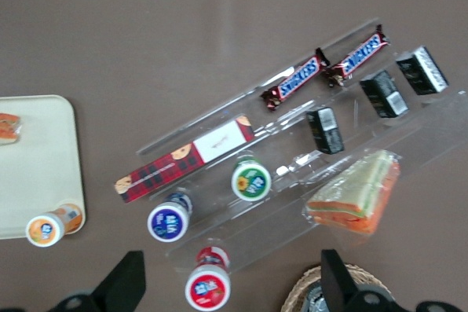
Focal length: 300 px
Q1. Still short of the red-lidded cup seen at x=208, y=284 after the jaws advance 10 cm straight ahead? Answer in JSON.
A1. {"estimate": true}

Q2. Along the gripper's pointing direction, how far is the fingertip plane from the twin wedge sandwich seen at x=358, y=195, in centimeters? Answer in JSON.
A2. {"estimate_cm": 21.6}

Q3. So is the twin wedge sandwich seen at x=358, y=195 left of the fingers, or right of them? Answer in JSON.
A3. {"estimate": "right"}

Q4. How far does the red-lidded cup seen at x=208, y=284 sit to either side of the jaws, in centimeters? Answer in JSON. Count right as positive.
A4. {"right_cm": -4.9}

